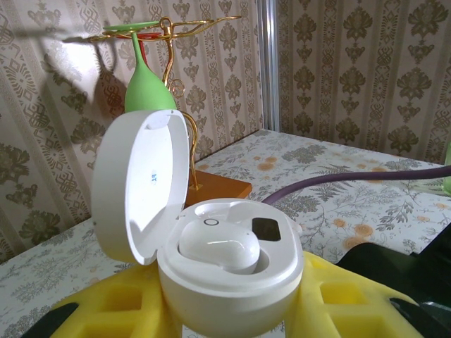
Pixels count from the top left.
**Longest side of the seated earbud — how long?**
Maybe 2.3 cm.

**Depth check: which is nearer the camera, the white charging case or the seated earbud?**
Looks like the seated earbud.

